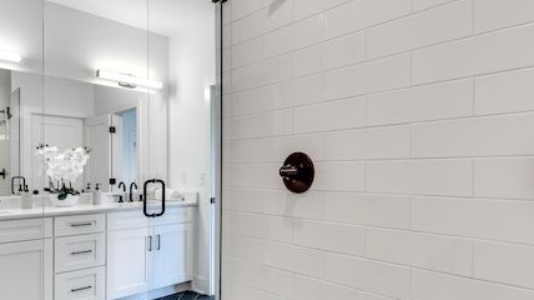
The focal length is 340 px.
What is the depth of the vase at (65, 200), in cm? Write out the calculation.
Edges: (48, 198), (79, 197)
Physical span ≈ 26.8 cm
Span in the image = √((79 − 48)² + (198 − 197)²) = 31 px
Depth = focal length × physical span ÷ span in the image = 340 × 26.8 ÷ 31 = 293.9 cm
